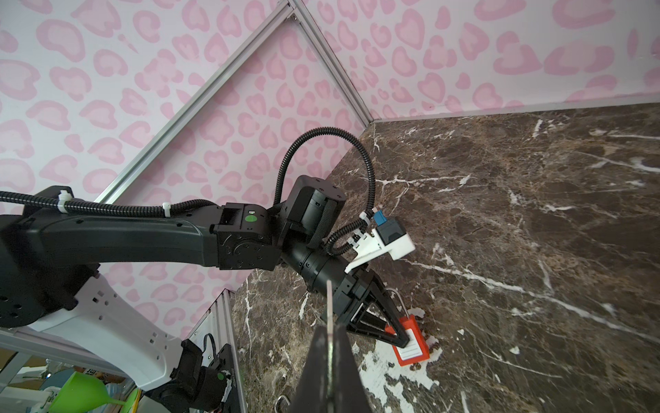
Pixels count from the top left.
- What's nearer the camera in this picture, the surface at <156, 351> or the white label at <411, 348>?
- the white label at <411, 348>
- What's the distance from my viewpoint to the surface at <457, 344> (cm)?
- 27.8 cm
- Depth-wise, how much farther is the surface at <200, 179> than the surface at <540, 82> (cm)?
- 26.1 cm
